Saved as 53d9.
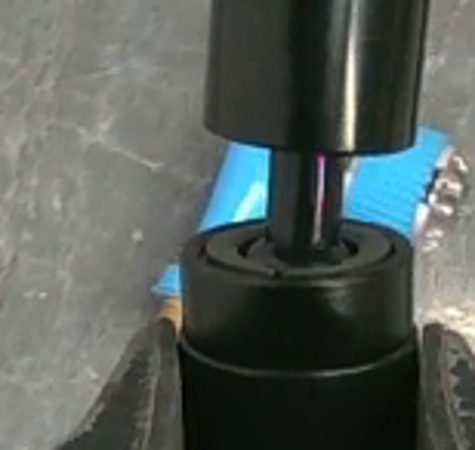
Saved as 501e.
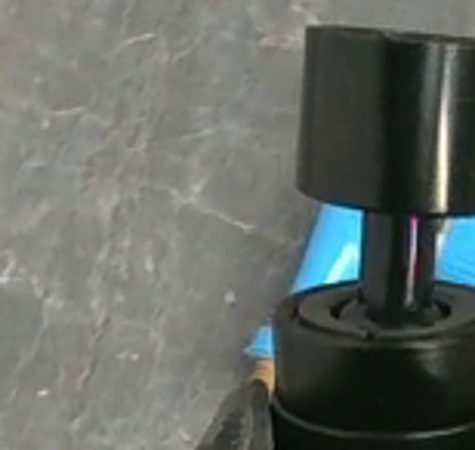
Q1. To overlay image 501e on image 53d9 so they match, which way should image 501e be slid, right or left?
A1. left

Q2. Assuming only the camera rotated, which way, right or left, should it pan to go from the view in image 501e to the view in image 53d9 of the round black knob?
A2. right

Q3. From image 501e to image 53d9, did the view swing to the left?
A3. no

